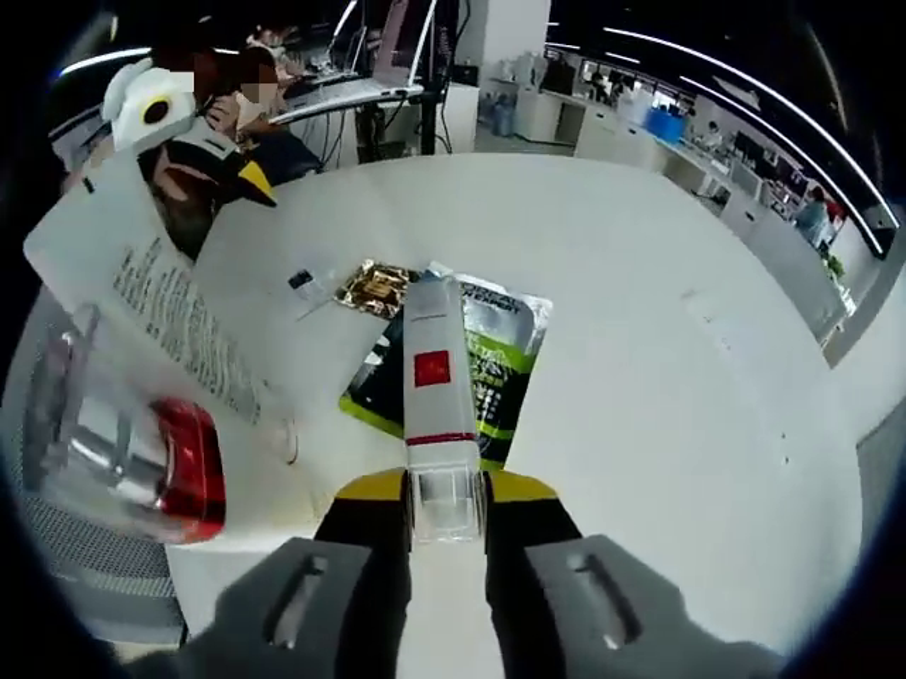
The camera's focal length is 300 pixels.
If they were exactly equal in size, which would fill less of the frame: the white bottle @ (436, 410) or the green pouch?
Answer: The green pouch.
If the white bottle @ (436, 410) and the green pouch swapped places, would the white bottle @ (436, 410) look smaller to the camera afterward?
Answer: Yes.
